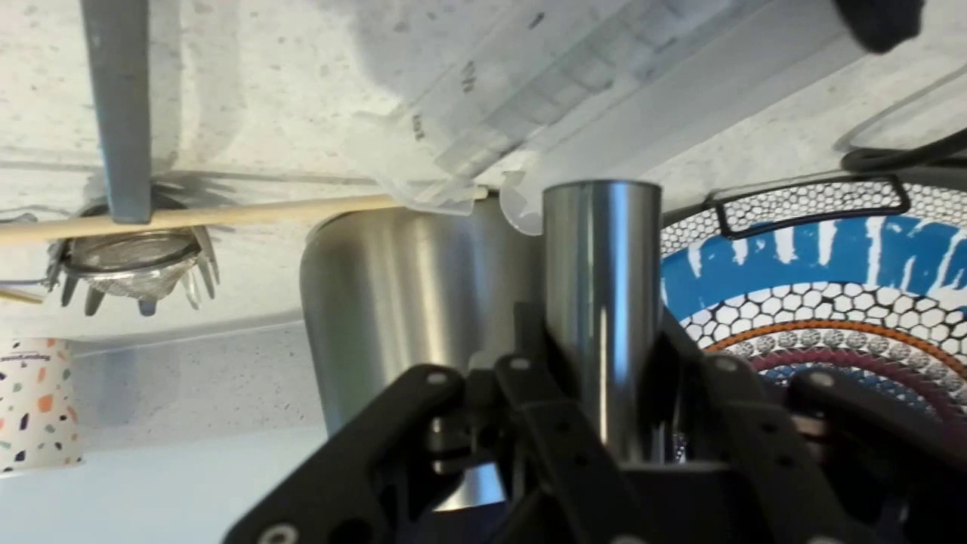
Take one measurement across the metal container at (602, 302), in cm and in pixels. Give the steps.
Physical span ~ 2.8 cm
Opposite edges: (545, 319), (660, 319)
Span in the image = 660 - 545 = 115 px
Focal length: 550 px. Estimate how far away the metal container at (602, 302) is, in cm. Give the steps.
Distance = focal length * physical span / span in the image = 550 * 2.8 / 115 = 13.4 cm
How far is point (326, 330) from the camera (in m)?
0.281
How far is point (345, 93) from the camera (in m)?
0.169
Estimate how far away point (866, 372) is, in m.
0.348
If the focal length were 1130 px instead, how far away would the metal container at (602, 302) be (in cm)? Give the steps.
Distance = focal length * physical span / span in the image = 1130 * 2.8 / 115 = 27.5 cm
